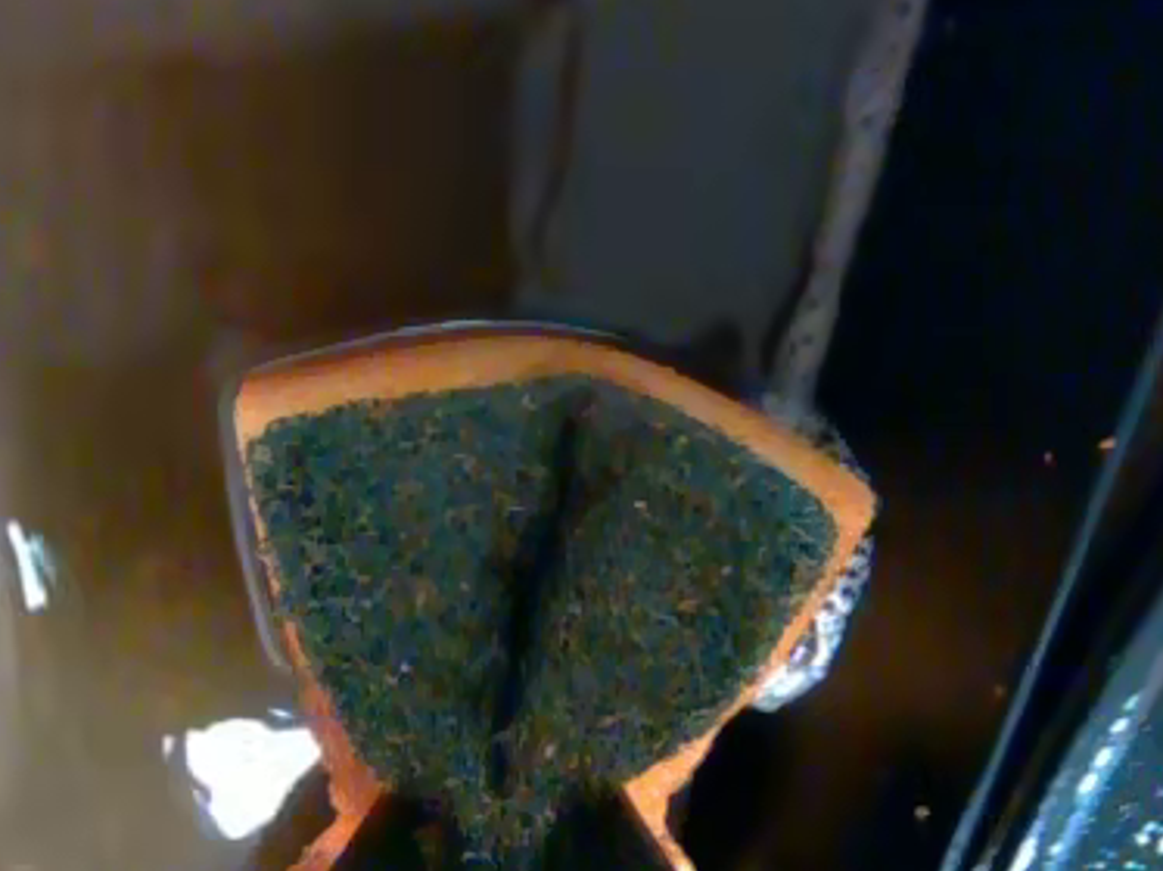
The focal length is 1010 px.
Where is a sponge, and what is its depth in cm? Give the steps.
Location: (558, 536)
Endpoints: (351, 819), (614, 349)
Size in pixels = sqrt((614 - 351)^2 + (819 - 349)^2) = 539 px
Physical size: about 4.3 cm
Depth = focal length * physical size / size in pixels = 1010 * 4.3 / 539 = 8.1 cm
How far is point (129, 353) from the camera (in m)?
0.097
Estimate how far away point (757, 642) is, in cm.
8.0
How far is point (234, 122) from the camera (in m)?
0.093
